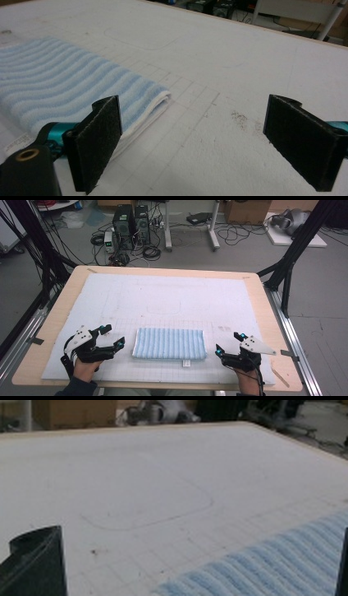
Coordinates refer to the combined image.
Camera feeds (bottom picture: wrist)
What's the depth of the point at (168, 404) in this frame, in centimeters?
260.4 centimeters
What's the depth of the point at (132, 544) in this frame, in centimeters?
27.4 centimeters
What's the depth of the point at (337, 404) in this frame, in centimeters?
492.9 centimeters
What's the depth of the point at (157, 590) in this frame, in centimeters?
21.3 centimeters
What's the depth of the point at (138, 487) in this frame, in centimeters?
37.1 centimeters
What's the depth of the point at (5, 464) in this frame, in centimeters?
36.0 centimeters
